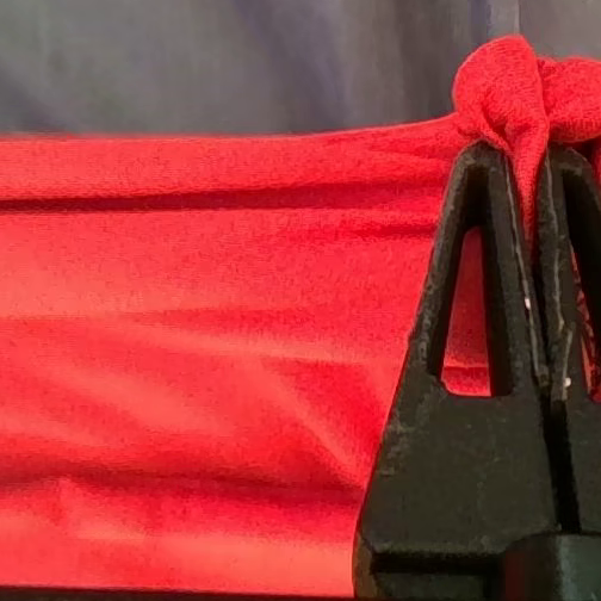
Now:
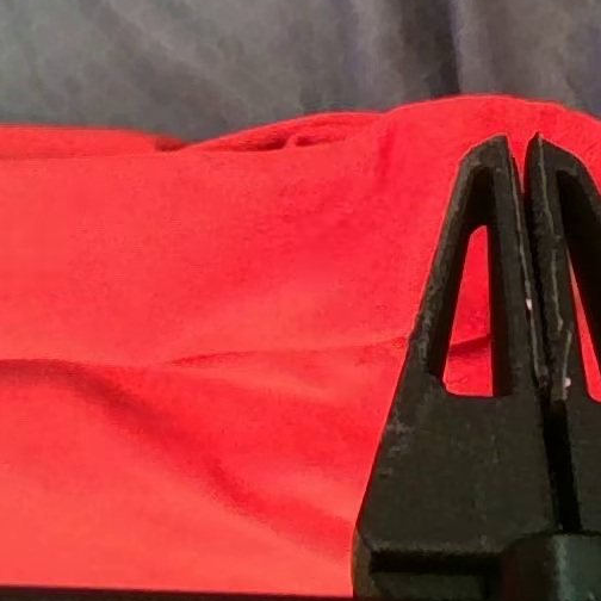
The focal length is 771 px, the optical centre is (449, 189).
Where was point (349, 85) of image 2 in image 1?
hidden
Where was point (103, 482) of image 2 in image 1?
out of view
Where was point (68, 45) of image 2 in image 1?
hidden
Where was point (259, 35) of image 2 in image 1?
hidden
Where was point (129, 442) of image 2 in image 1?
out of view
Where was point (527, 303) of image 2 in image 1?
on the gripper
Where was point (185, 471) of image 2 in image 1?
out of view
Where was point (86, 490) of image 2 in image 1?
out of view
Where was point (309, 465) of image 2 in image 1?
out of view
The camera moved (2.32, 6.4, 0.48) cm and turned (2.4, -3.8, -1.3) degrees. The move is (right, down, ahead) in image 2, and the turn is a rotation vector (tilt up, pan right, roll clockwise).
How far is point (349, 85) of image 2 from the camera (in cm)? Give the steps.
Match in image 1: hidden, so can't triangulate
Depth ≈ 20.3 cm
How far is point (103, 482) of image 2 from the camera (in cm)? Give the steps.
Match in image 1: out of view, so can't triangulate
Depth ≈ 19.4 cm
